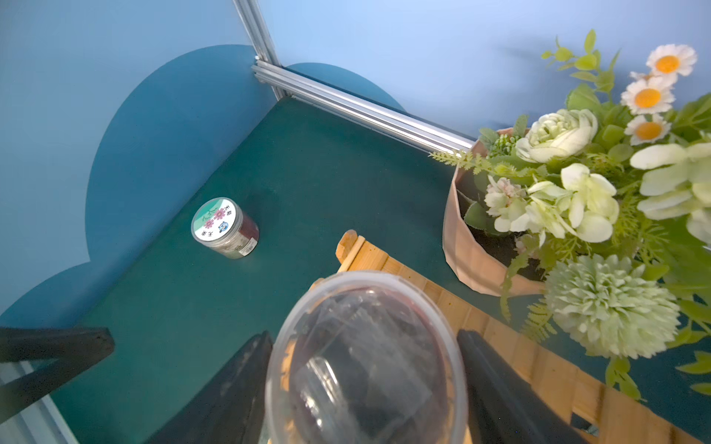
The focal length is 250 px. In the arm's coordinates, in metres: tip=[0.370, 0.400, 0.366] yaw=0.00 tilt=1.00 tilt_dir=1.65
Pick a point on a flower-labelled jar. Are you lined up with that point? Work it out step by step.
Flower-labelled jar: at (223, 228)
Going straight down, the gripper lands at: (357, 350)
Offset right in the image ≈ -0.258 m
Offset up in the image ≈ 0.180 m
Image right, in the arm's axes = (cos(yaw), sin(yaw)) = (cos(0.00), sin(0.00)) = (1.000, 0.000)
Image up, in the arm's axes = (-sin(yaw), cos(yaw)) = (0.000, 1.000)
Move = offset right × image right + offset up × image up = -0.258 × (1.000, 0.000) + 0.180 × (0.000, 1.000) = (-0.258, 0.180) m
New position = tip + move = (0.370, 0.400) + (-0.258, 0.180) = (0.112, 0.580) m
Distance to move = √((-0.258)² + 0.180²) = 0.315 m
Lined up (within 0.02 m)? 0.315 ≥ 0.02, so no
